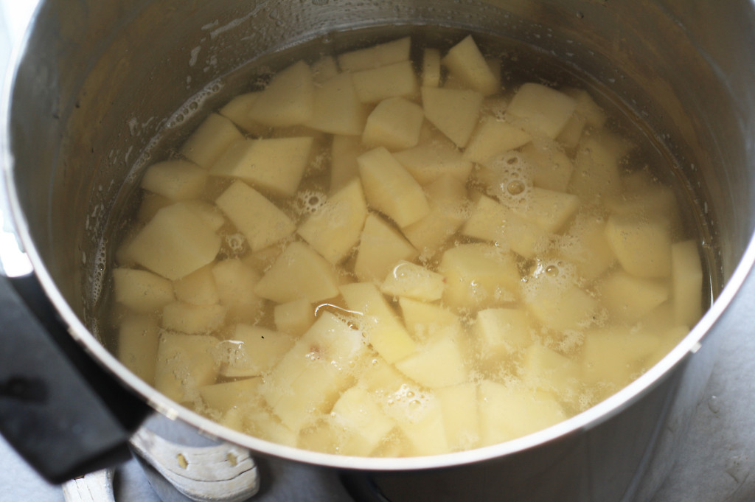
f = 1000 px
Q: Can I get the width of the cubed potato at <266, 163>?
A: 1.9cm, roughly.
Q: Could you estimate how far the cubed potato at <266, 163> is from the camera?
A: Roughly 35.5cm from the viewpoint.
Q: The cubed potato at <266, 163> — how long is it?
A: About 3.4cm.
